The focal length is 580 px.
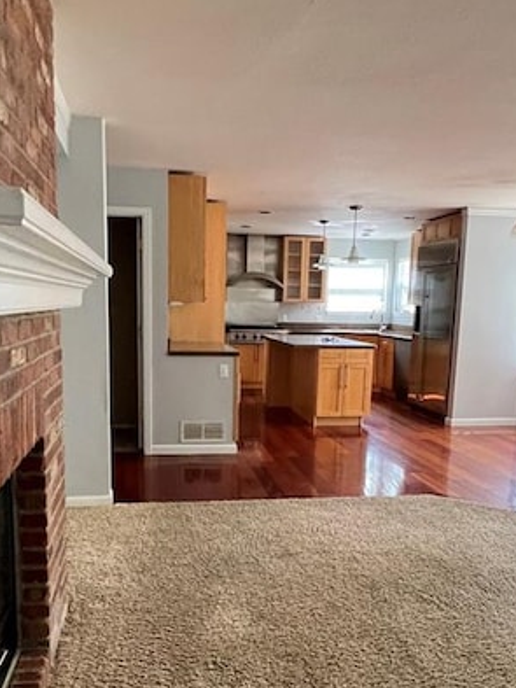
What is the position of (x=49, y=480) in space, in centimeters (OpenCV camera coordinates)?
(-74, 50, 197)

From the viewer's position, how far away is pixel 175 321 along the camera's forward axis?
579cm

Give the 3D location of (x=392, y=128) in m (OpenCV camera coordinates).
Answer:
(0.82, -1.29, 3.76)

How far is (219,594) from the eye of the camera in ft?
8.09

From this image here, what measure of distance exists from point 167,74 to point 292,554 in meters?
2.45

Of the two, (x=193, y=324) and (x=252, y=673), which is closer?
(x=252, y=673)

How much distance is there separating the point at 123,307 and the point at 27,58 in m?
3.92

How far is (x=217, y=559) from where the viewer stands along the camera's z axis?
2.82 m

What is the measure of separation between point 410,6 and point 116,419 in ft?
14.5

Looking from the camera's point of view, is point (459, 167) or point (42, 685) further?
point (459, 167)

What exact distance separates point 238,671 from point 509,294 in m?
5.73

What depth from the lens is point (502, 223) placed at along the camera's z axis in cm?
660

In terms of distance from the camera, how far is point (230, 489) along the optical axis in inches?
160

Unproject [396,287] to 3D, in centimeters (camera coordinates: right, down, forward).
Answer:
(220, -81, 954)

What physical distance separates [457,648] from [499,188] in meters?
4.53

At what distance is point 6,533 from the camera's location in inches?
73.1

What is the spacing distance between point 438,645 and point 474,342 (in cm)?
486

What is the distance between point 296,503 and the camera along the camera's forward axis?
146 inches

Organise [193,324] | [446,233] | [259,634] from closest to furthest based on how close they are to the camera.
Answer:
[259,634], [193,324], [446,233]

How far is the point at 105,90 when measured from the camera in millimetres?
3064

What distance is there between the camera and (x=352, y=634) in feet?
7.23

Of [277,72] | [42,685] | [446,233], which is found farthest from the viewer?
[446,233]

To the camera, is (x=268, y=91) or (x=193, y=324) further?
(x=193, y=324)
